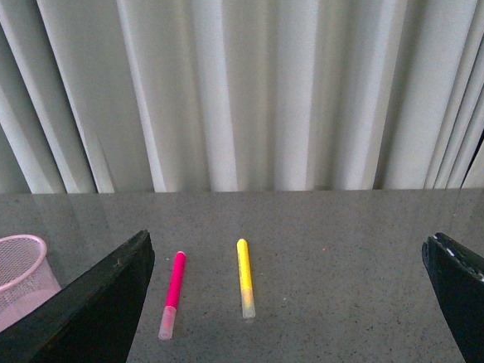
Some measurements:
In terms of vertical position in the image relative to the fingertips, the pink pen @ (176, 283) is further down.
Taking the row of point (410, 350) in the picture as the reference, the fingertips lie above it.
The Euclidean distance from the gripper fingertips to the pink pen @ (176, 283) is 0.385 meters.
